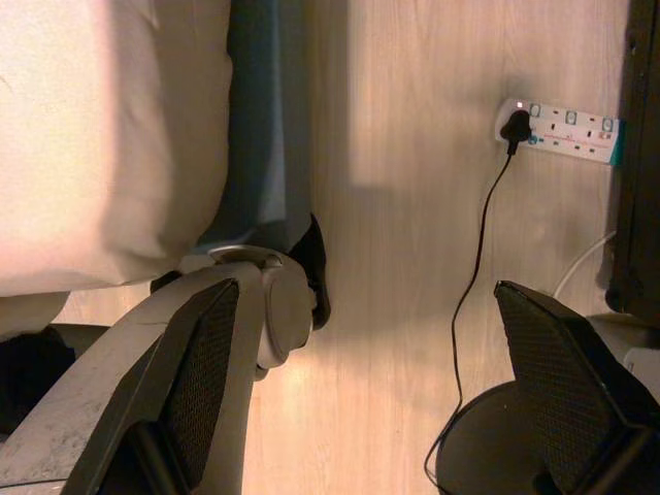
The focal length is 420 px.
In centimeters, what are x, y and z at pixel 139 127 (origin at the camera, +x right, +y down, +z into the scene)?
(-8.9, -5.3, 19.3)

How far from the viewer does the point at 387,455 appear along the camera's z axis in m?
0.64

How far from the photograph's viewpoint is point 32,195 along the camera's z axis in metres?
0.18

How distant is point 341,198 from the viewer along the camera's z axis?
60.4cm

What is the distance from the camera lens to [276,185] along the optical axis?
0.34 metres

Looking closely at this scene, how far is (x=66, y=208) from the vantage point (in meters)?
0.18

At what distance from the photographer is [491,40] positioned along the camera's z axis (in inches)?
22.01

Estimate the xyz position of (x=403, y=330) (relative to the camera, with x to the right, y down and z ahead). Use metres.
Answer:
(0.108, 0.131, 0.619)

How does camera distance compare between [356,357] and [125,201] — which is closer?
[125,201]

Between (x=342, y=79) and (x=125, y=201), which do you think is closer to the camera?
(x=125, y=201)

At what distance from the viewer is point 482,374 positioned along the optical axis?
602 millimetres

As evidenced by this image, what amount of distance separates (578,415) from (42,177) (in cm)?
20.9

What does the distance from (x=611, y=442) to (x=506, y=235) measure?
0.56 metres

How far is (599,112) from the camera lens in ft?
1.81

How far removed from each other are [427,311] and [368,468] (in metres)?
0.26

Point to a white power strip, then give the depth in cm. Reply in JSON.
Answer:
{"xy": [562, 129], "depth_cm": 55.8}

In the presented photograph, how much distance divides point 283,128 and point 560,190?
16.69 inches

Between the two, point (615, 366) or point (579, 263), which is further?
point (579, 263)
